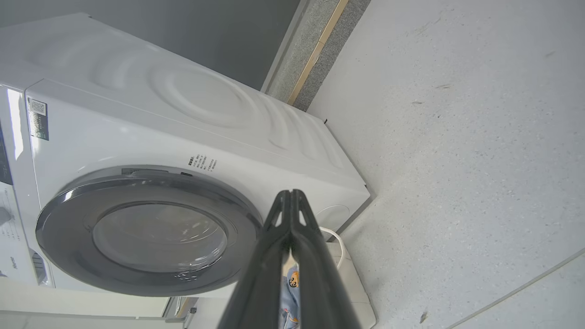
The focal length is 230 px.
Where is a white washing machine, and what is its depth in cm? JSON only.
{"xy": [153, 154], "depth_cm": 41.5}
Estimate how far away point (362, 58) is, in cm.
87.6
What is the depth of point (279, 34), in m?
1.19
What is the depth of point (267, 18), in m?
1.14
